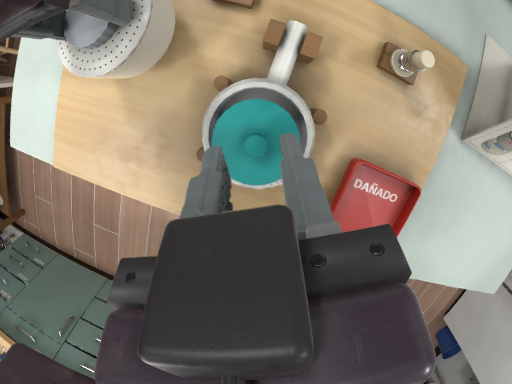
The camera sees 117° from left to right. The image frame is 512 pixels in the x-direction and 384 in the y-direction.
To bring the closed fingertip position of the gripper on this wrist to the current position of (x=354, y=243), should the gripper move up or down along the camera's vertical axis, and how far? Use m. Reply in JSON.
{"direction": "down", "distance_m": 0.036}

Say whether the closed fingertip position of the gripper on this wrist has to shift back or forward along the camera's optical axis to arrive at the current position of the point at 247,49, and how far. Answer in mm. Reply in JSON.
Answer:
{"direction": "forward", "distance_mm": 95}

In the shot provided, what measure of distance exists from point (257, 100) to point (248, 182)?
6.8 cm

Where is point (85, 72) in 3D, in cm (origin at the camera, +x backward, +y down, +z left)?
(-17.6, -11.0, 15.8)

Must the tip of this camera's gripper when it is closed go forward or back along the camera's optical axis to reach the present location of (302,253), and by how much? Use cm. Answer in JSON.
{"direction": "back", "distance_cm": 8.6}

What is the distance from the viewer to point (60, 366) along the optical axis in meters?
0.165

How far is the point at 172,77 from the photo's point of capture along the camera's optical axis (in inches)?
10.44

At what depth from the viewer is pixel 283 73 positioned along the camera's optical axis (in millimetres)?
225

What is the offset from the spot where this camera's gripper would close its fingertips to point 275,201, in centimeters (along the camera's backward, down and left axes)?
(-16.2, 3.3, -2.6)

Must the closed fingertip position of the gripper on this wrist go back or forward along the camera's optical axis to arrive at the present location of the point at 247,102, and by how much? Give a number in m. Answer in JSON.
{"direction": "forward", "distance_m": 0.029}

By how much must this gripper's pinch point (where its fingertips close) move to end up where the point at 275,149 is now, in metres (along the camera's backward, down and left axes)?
(-0.042, -0.013, -0.017)

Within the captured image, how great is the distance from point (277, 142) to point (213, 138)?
5.2cm

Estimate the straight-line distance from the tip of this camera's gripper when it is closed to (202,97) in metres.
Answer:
0.159

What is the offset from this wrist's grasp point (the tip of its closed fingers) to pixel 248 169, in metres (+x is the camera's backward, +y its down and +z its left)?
(-0.049, 0.003, 0.005)

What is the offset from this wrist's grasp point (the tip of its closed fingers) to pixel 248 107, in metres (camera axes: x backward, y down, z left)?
(-0.030, -0.044, 0.005)

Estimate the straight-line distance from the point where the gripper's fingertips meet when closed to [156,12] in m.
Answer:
0.162

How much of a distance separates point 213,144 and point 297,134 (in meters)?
0.068

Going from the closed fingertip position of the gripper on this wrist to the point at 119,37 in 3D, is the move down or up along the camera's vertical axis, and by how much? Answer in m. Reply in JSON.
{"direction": "up", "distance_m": 0.112}

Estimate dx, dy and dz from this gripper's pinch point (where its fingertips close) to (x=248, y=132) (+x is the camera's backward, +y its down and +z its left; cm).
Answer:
(-3.8, -2.6, 0.5)

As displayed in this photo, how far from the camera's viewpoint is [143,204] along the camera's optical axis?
1316mm
